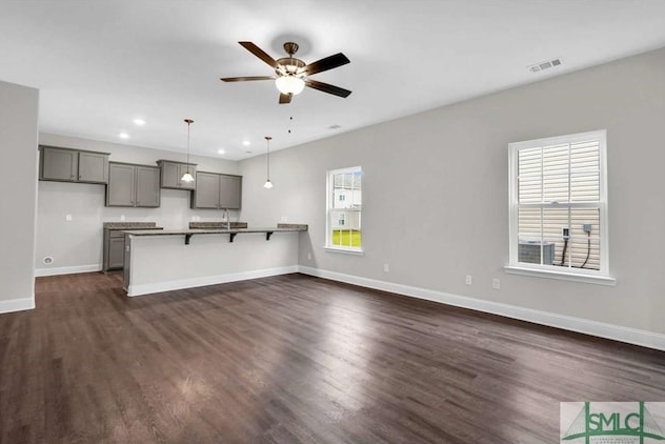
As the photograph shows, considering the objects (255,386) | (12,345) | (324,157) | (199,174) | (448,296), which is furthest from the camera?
(199,174)

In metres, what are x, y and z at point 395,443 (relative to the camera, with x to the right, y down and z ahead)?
(0.33, 1.18, 1.63)

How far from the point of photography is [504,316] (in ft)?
12.4

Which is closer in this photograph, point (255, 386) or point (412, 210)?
point (255, 386)

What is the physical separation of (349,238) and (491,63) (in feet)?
11.5

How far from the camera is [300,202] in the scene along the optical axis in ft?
22.0

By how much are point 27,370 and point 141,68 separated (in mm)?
2985

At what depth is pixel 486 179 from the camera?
395 centimetres

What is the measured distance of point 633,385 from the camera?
2227 millimetres

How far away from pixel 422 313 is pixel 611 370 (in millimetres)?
1812

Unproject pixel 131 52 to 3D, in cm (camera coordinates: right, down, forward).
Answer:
(-197, -166, 299)

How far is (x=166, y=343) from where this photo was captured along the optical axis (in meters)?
2.91

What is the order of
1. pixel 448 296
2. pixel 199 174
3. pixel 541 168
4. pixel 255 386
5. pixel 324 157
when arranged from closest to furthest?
pixel 255 386 < pixel 541 168 < pixel 448 296 < pixel 324 157 < pixel 199 174

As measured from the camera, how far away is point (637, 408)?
6.42 ft

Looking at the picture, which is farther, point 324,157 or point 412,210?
point 324,157

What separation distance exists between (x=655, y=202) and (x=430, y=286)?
252 cm

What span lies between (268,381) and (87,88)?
421cm

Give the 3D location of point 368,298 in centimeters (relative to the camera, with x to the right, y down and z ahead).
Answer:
(55, 115, 461)

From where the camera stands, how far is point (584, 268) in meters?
3.29

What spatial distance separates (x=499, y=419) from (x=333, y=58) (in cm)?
275

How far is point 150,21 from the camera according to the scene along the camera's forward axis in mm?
2514

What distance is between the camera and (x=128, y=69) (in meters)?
3.35
